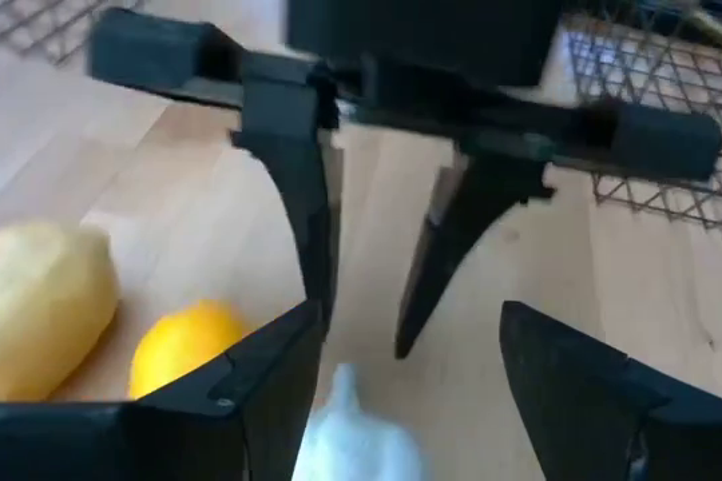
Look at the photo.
* **the yellow lemon @ (190, 336) L/R of the fingertips:** left
* **the fruit @ (30, 281) L/R of the fingertips:** left
* **gripper-frame up/down to the yellow lemon @ (190, 336):** 29 mm down
* **forward distance from the jaw tips along the tool axis to the yellow lemon @ (190, 336):** 39 mm
* **forward distance from the jaw tips along the tool axis to the fruit @ (30, 281):** 41 mm
